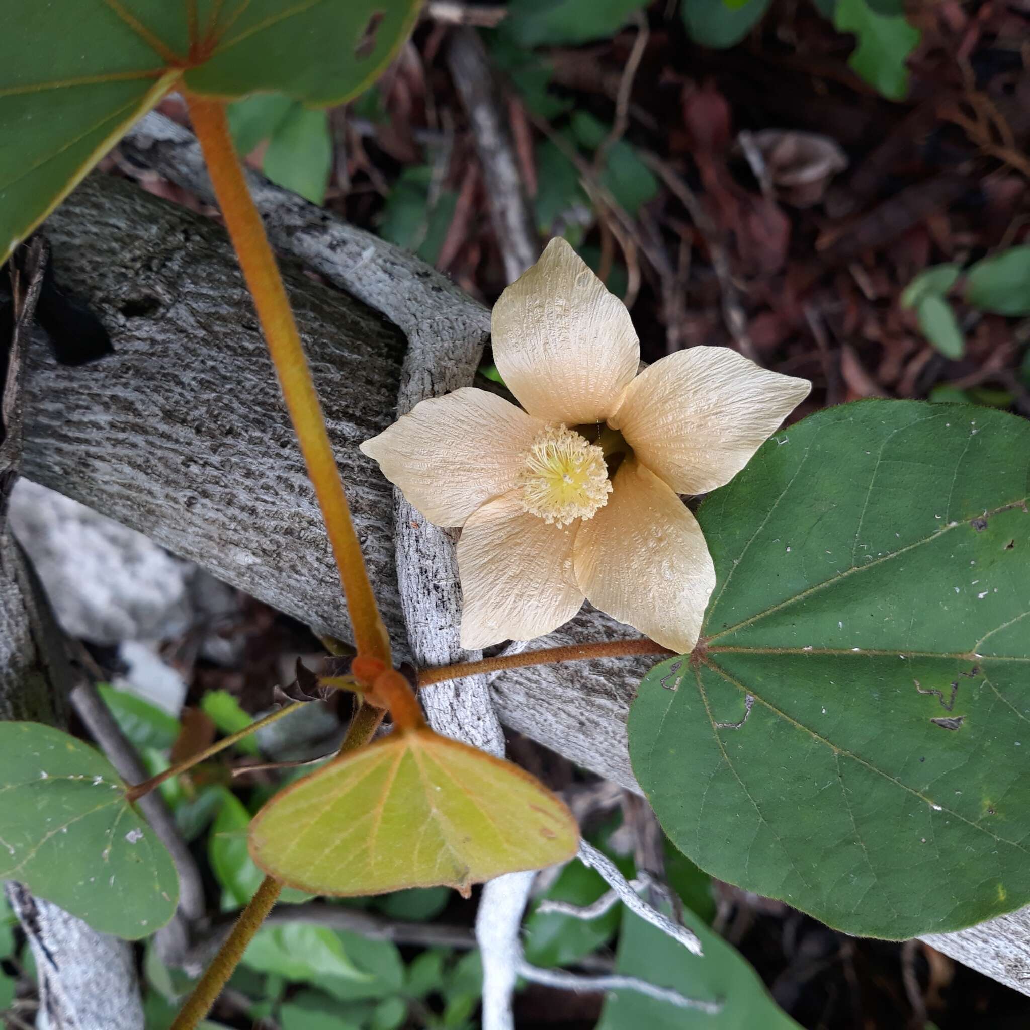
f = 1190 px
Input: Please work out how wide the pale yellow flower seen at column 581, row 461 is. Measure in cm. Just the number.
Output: 8.1
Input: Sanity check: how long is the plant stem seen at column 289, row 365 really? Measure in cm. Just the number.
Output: 11.7
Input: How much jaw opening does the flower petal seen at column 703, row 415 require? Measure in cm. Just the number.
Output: 2.8
